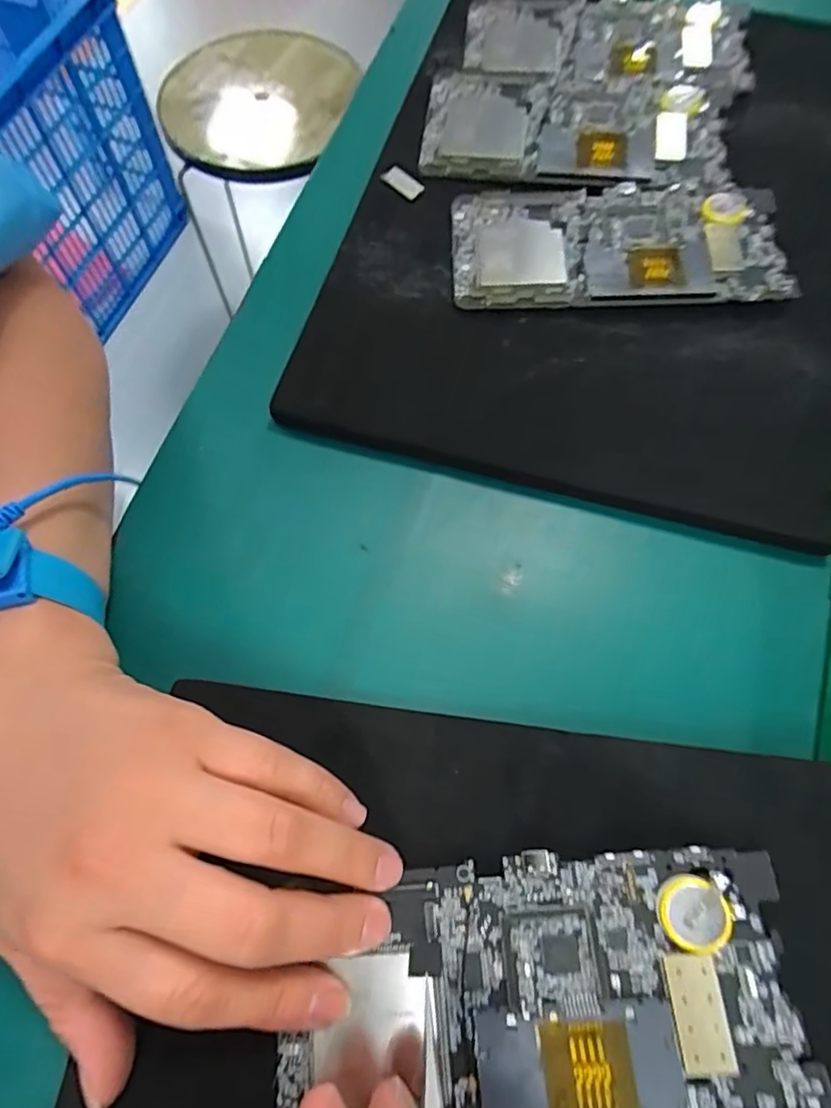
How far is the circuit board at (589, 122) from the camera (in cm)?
30.2
